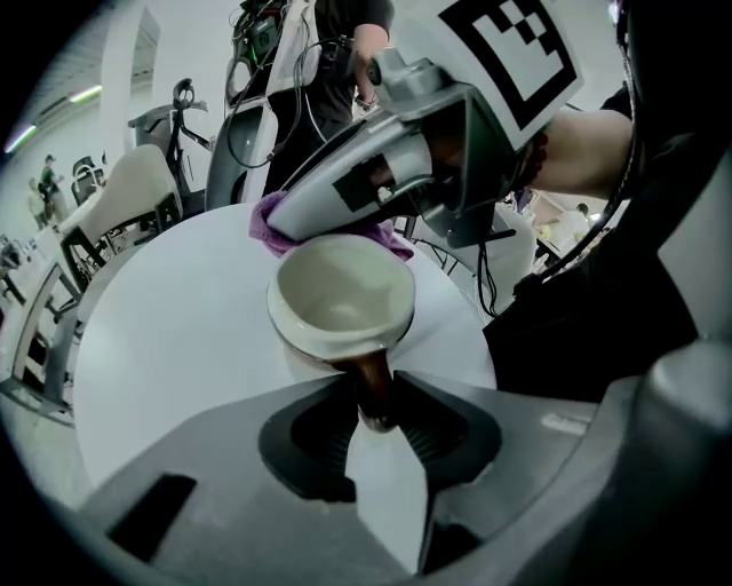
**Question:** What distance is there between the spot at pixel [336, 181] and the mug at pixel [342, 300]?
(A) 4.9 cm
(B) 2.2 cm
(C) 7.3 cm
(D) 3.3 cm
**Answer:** C

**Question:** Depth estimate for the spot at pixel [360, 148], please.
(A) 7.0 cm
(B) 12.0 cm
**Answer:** A

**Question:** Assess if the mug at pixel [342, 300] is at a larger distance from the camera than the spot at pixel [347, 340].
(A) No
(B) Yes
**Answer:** B

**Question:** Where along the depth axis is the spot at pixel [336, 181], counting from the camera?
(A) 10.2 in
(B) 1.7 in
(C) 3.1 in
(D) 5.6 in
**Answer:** C

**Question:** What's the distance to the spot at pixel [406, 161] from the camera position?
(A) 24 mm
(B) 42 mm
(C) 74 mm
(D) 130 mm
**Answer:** C

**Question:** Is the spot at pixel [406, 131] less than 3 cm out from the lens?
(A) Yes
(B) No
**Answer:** B

